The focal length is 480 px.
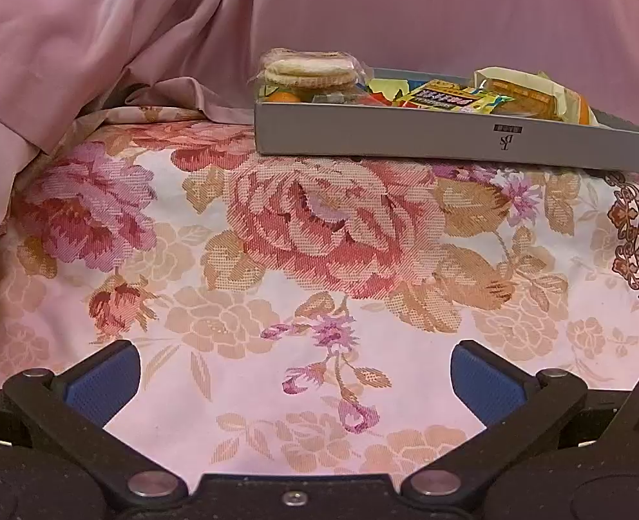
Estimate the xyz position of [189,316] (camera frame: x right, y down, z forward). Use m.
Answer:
(-0.074, 0.033, 0.268)

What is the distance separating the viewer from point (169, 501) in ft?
0.19

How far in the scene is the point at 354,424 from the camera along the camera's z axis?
0.22 m

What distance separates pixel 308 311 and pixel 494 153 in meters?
0.17

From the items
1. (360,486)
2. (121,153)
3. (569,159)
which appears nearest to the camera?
(360,486)

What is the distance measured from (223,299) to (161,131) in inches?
5.71

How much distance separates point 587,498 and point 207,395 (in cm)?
19.6

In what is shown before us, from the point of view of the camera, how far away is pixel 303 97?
12.75 inches

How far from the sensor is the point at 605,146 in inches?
12.87

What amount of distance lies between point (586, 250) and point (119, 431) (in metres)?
0.34

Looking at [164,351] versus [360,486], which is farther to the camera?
[164,351]

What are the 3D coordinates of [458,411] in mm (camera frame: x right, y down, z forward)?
(71, 78, 231)

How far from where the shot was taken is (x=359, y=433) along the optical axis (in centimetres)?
21.9

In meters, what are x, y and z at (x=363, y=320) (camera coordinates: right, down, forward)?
(0.026, 0.036, 0.281)

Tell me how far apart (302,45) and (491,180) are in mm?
285

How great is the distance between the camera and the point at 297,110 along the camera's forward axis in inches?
11.69

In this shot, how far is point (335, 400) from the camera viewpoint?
9.21 inches

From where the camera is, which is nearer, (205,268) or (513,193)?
(205,268)

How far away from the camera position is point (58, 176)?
0.29 m

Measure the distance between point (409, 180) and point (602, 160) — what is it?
0.17 metres

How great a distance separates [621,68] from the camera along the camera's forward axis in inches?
21.76

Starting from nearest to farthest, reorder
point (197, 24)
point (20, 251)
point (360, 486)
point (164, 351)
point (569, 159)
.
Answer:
point (360, 486) < point (164, 351) < point (20, 251) < point (569, 159) < point (197, 24)

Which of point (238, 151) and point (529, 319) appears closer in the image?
point (529, 319)
